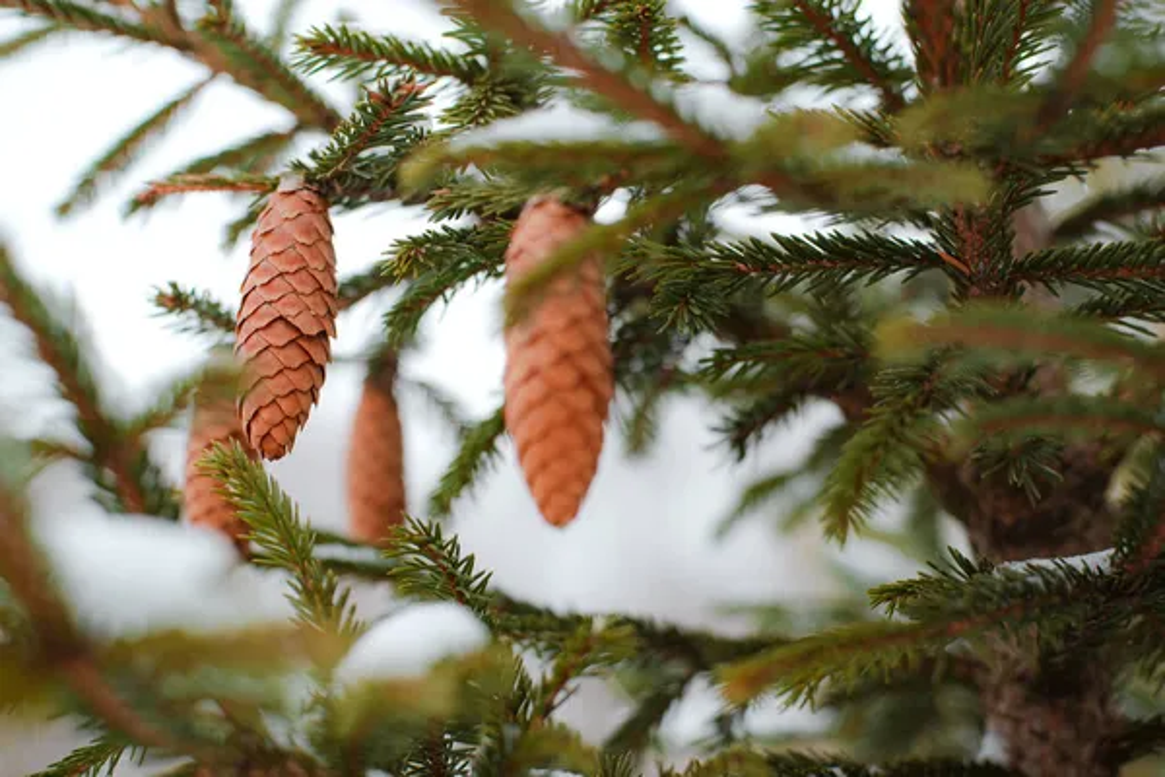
How wide must the gripper open to fit around the pine cone located at <556, 366>?
A) 3.6 cm
B) 1.6 cm
A)
Is the breadth of the blurred pine cone located at <375, 457> smaller than 2 cm?
A) No
B) Yes
A)
Say how far the blurred pine cone located at <375, 457> is from the brown branch located at <200, 187>.
A) 9.4 cm
B) 20.4 cm
B)
Okay, and how long is the pine cone located at <556, 366>?
A) 11.2 cm
B) 31.3 cm
C) 18.7 cm
D) 52.3 cm
A)
